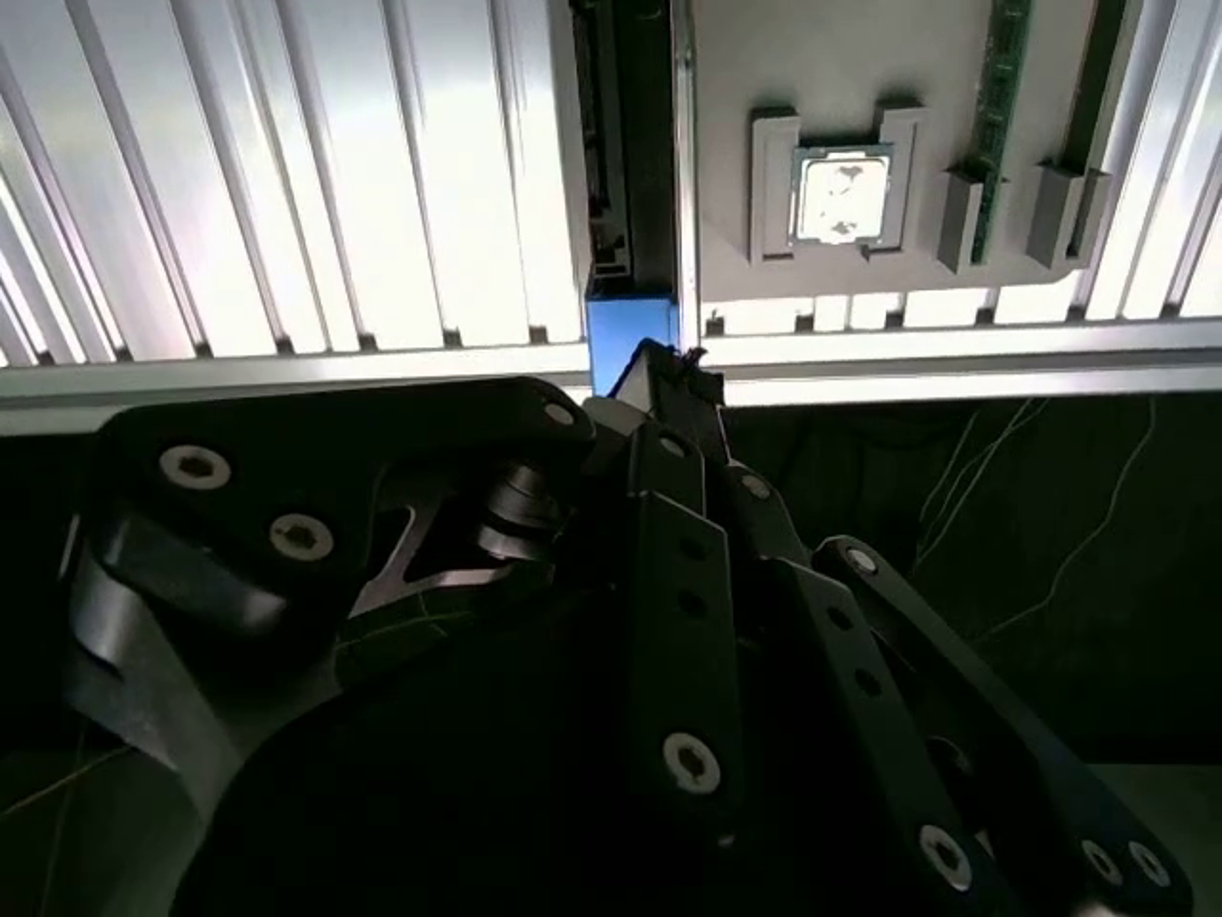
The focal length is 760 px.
The scene depth at the square processor chip is 284 mm.
The square processor chip measures 34 mm across.
